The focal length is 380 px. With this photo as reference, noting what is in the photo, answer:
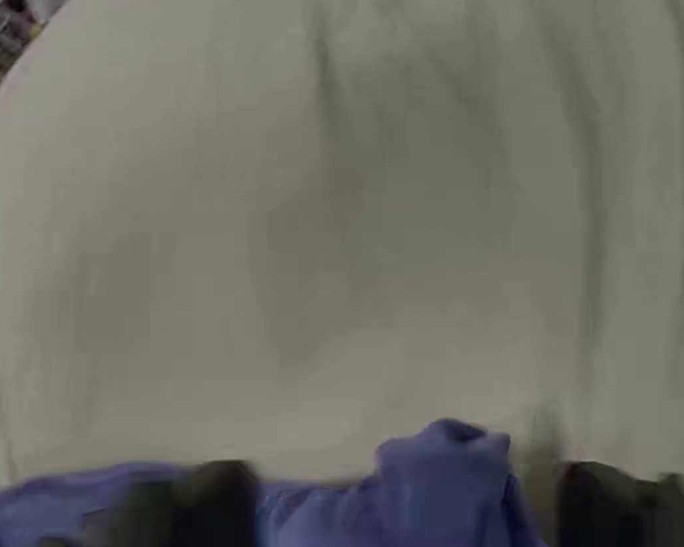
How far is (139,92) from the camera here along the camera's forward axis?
0.26 meters

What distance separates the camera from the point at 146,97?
0.829 ft

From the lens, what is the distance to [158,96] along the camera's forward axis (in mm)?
248

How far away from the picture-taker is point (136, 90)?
0.854 feet

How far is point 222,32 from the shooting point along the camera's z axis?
9.30 inches

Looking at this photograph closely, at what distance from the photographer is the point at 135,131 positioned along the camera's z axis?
25.0 centimetres

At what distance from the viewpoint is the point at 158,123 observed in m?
0.24

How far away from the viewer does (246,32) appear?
0.23 meters
